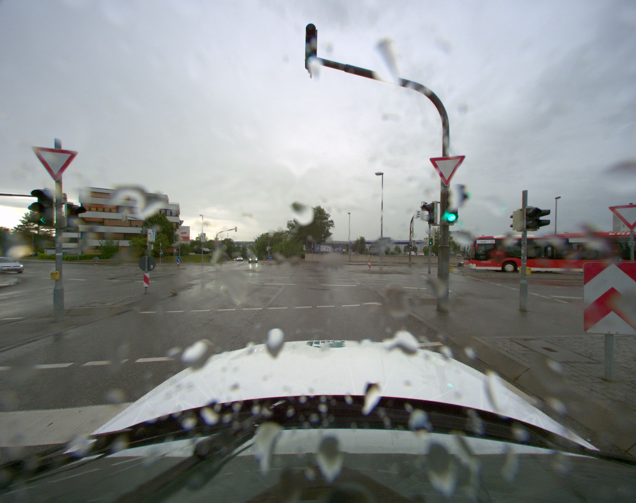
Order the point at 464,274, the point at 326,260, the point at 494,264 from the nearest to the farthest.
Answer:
the point at 464,274
the point at 494,264
the point at 326,260

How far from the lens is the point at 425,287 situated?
34.5 ft

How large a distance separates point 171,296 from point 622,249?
92.6 feet

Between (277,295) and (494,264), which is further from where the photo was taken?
(494,264)

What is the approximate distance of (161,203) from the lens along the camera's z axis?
60.3 m

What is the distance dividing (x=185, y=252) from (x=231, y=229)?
81.1ft

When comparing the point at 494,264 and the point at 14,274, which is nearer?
the point at 494,264

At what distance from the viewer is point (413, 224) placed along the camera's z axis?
1206 inches

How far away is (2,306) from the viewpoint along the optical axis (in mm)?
7663

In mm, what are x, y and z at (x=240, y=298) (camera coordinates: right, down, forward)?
(-2918, 1679, 8441)

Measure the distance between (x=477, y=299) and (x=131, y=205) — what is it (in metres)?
72.2

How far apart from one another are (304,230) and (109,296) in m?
45.0

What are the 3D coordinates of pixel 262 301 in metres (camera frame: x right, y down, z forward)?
(-1.92, 1.63, 7.60)

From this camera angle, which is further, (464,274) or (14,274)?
(14,274)

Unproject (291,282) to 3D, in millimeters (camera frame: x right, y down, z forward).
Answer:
(-1627, 1697, 12559)

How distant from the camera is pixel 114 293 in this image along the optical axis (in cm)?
1007

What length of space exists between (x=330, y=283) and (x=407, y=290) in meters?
4.39

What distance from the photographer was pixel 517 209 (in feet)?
22.0

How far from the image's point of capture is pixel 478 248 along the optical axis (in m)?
19.4

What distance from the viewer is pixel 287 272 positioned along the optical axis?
19.4m

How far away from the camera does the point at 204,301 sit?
298 inches

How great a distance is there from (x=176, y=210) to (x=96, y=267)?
34.8 meters

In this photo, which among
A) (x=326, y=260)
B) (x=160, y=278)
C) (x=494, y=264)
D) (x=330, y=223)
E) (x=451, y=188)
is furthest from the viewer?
(x=330, y=223)
